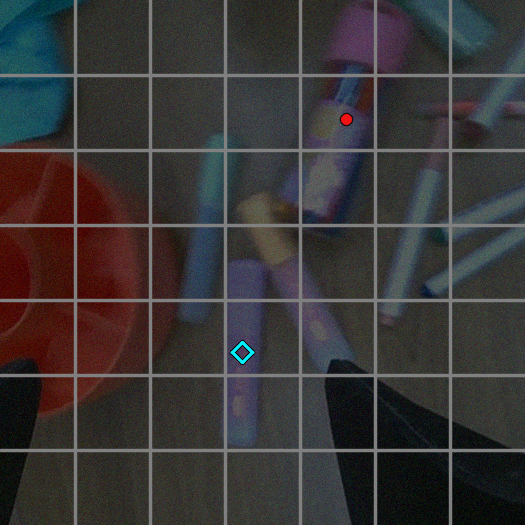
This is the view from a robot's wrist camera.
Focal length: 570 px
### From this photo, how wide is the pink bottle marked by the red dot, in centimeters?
A gripper closing on the pink bottle marked by the red dot needs an opening of about 3.7 centimetres.

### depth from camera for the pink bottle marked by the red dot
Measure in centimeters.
The estimated depth of the pink bottle marked by the red dot from the camera is 30.7 centimetres.

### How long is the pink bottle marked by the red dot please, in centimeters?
Based on the photo, the length of the pink bottle marked by the red dot is estimated at 13.2 centimetres.

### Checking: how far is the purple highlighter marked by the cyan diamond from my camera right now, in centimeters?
The depth at the purple highlighter marked by the cyan diamond is 35.4 centimetres.

